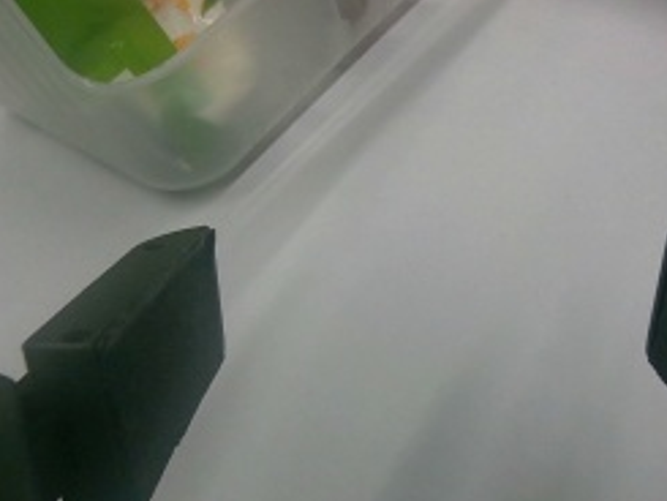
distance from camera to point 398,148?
Roughly 7.9 inches from the viewpoint.
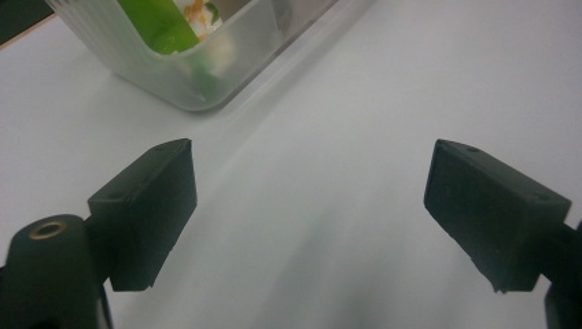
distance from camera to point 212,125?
Roughly 7.7 inches from the viewpoint.
